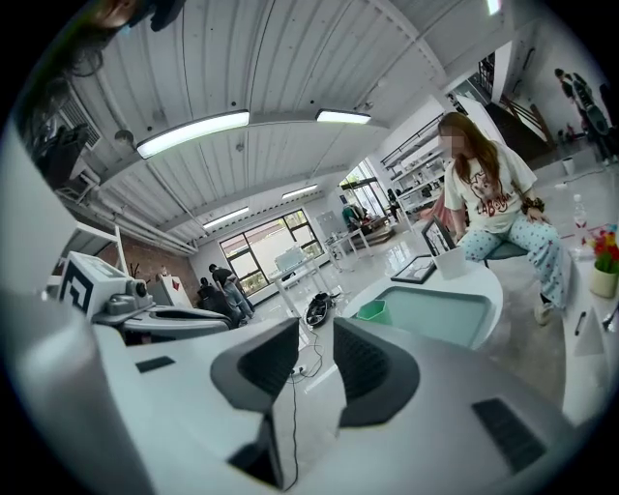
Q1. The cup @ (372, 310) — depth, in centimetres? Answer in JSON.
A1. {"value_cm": 31.6}

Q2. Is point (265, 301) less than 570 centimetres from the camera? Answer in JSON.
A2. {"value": true}

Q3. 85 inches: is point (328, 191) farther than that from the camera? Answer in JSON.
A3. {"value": true}

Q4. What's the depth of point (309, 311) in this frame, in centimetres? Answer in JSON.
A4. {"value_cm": 193.2}

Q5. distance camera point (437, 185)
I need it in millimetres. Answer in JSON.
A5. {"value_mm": 2488}

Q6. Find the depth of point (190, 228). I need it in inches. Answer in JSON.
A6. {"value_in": 124.9}

